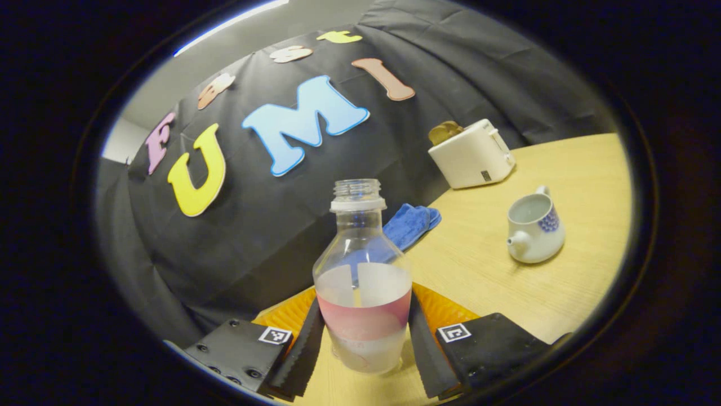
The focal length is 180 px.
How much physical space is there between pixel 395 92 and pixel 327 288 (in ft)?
2.33

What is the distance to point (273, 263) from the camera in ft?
1.69

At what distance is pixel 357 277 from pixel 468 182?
0.50m

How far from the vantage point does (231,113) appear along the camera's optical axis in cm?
46.1

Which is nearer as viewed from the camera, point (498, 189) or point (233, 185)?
point (498, 189)

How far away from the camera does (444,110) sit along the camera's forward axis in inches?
22.46

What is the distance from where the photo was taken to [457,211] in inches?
16.62

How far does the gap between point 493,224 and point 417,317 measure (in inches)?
11.36

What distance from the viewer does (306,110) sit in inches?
19.40

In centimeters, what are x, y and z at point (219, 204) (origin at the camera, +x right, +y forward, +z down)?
(-48.3, 47.6, -0.9)

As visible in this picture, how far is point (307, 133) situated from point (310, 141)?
35 mm

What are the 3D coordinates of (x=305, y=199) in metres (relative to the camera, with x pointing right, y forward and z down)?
(-0.165, 0.514, -0.025)

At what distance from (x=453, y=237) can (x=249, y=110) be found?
769 mm

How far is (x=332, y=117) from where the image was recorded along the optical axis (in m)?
0.51

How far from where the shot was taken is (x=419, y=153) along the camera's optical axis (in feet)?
1.81

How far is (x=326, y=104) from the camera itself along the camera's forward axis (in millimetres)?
500

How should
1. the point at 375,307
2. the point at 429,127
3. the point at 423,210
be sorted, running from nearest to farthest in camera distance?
the point at 375,307, the point at 423,210, the point at 429,127

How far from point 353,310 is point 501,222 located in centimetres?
31.5

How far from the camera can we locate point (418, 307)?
9.1 cm

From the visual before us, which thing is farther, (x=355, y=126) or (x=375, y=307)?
(x=355, y=126)

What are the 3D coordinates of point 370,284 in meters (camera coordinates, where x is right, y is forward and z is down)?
(0.005, 0.084, 0.045)

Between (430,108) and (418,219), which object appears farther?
(430,108)

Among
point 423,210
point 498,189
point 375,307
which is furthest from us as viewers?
point 423,210
